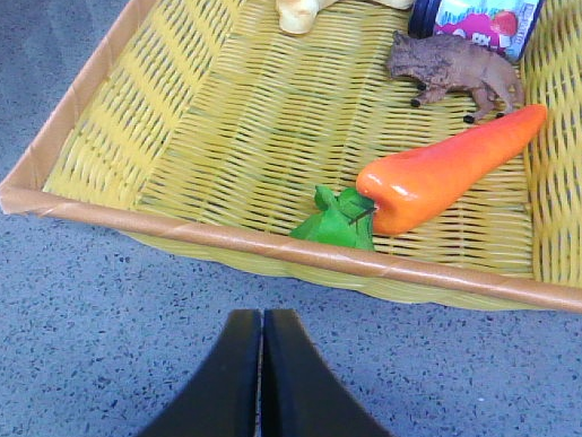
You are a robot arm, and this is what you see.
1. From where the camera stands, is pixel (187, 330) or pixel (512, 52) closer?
pixel (187, 330)
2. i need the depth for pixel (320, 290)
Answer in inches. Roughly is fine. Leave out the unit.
12
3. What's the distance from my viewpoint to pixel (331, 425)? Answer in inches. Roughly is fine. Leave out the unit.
3
